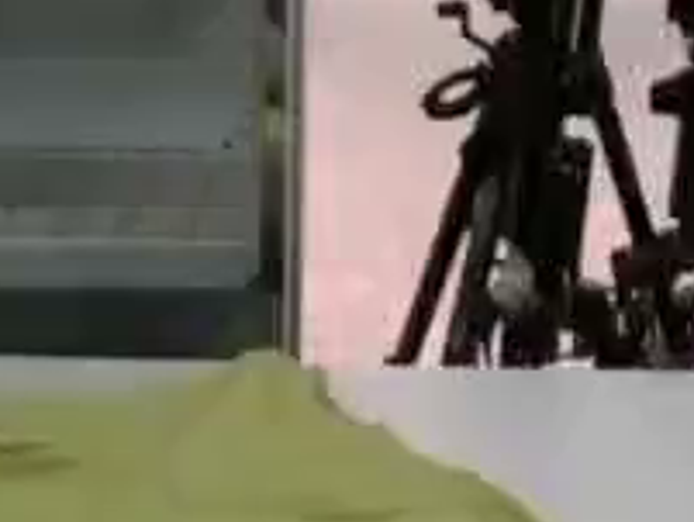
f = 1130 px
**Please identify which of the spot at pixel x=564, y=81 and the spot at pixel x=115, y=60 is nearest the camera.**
spot at pixel x=564, y=81

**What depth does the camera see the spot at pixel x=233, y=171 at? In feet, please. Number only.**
3.9

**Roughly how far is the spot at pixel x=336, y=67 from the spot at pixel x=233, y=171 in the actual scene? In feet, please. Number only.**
0.5

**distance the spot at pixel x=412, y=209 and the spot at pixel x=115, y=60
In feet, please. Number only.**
1.2

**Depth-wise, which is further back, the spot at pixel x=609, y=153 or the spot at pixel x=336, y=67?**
spot at pixel x=336, y=67

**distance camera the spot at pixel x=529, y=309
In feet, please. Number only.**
3.3

